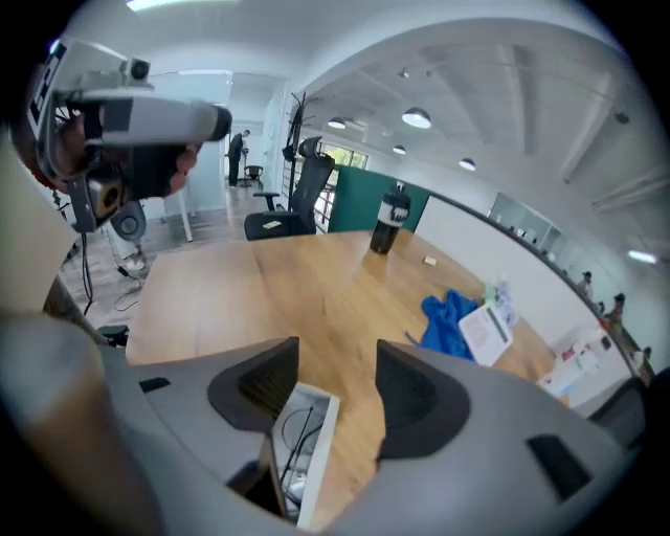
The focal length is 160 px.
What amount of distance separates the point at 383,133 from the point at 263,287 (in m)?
6.289

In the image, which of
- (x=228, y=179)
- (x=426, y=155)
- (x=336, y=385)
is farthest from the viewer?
(x=426, y=155)

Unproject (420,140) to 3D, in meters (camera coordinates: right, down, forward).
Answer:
(3.019, -4.545, 4.493)

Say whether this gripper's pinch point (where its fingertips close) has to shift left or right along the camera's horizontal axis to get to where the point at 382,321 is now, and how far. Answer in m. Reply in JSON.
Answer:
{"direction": "right", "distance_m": 0.093}

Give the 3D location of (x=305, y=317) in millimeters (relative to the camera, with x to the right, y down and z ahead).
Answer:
(-57, 92, 262)

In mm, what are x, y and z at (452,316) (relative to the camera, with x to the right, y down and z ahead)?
(245, 111, 284)

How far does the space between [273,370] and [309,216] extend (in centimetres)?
124.7

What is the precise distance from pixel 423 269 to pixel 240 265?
0.527 meters

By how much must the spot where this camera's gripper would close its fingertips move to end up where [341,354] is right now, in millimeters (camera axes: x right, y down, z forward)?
(13, 84, 116)

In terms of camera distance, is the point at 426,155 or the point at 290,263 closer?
the point at 290,263

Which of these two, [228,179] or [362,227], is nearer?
[362,227]

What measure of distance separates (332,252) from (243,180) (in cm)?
483.9

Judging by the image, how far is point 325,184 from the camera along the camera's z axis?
3.415 ft

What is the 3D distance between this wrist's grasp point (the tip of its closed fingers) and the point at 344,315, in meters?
0.182

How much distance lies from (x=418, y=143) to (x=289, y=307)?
7.003 m

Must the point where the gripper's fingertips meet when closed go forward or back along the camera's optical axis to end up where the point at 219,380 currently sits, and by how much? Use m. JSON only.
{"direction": "back", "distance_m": 0.068}

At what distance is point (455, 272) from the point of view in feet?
1.697

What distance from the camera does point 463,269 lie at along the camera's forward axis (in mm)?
556

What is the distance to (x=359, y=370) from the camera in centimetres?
20.6

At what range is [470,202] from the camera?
3.918 meters

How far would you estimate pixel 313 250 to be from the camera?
436mm

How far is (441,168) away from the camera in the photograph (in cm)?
436.9

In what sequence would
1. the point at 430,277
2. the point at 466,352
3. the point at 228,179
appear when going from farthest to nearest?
the point at 228,179, the point at 430,277, the point at 466,352

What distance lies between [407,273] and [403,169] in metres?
6.800

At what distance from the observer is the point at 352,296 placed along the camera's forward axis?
0.326 m

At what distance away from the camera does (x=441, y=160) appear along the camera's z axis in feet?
13.923

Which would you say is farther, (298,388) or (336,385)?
(336,385)
